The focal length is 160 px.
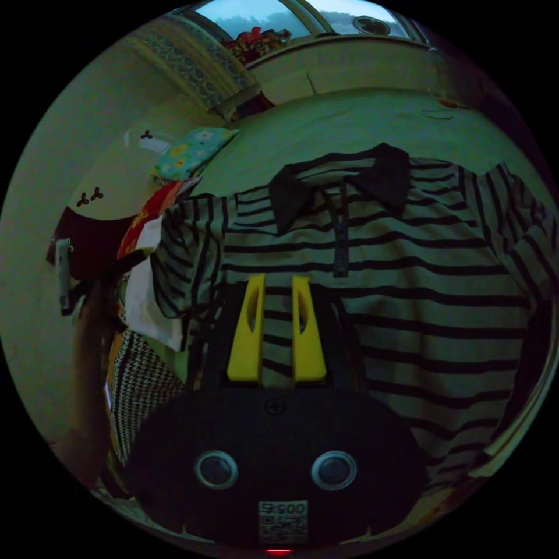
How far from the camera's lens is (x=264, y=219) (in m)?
0.34

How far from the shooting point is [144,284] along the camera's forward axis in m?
0.41

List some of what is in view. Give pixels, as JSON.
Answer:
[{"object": "matching label", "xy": [283, 520]}]

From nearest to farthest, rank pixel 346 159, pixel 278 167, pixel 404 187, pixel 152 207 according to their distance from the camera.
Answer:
pixel 404 187, pixel 346 159, pixel 278 167, pixel 152 207

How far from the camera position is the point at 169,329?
388 millimetres

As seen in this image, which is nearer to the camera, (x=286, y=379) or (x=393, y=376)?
(x=393, y=376)

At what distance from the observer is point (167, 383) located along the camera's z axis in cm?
67.6

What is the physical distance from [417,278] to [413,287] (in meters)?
0.01

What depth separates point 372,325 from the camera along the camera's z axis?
0.599 ft

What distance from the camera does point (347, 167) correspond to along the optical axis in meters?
0.29

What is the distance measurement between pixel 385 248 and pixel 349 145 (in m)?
0.38

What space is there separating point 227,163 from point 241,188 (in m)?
0.37

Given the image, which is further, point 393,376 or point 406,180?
point 406,180

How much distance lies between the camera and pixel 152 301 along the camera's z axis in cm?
40.6

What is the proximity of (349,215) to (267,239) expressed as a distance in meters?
0.15

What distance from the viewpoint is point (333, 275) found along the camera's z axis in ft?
0.75

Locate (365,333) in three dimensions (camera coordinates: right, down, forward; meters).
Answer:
(0.106, 0.063, 0.185)

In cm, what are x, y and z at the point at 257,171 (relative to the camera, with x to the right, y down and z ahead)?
(-8.3, -38.7, 48.8)
